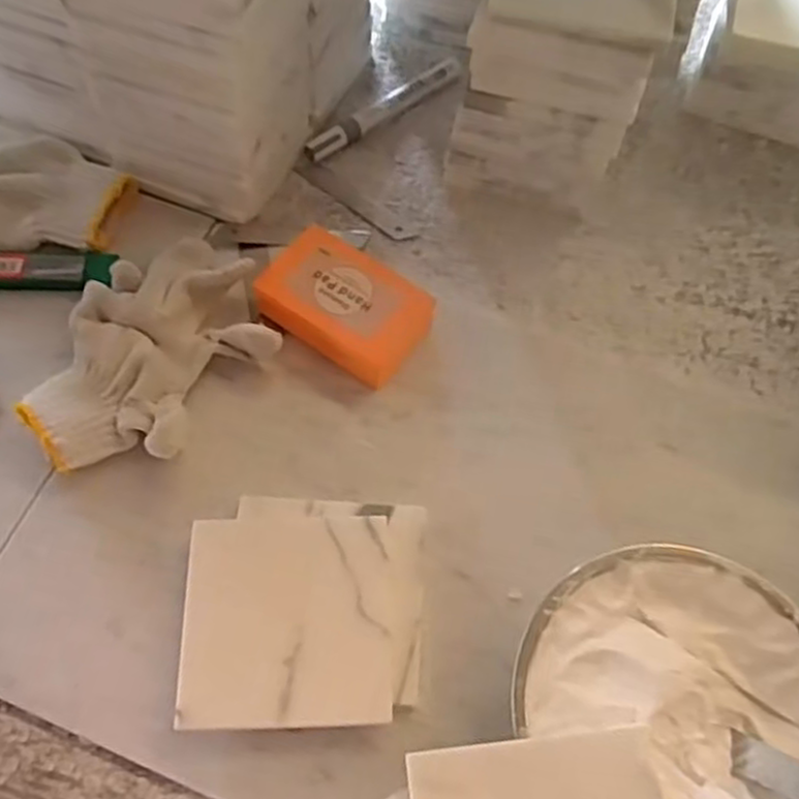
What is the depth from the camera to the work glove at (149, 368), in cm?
44.4
